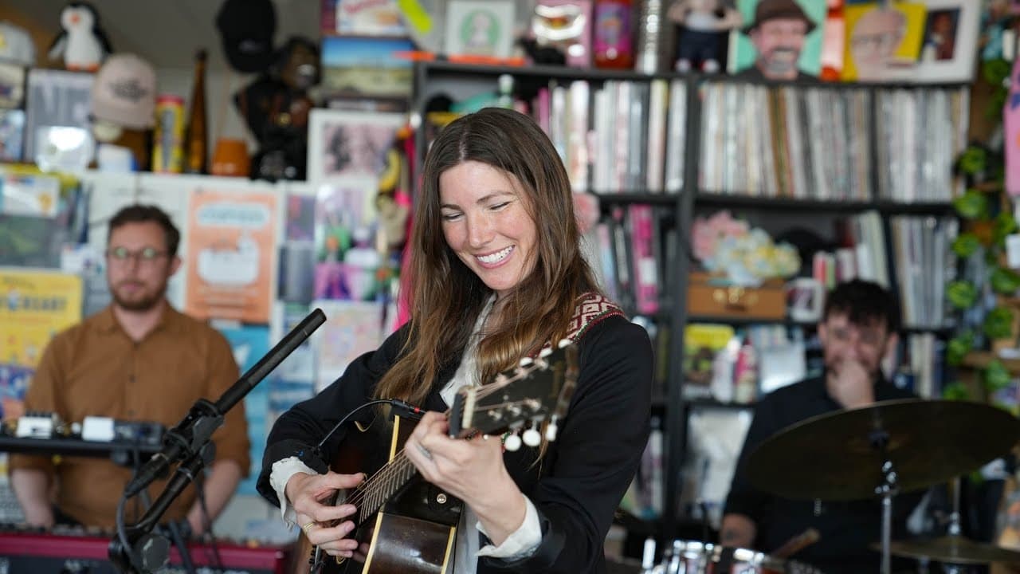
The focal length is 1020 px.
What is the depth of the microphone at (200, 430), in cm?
152.0
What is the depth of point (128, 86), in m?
3.73
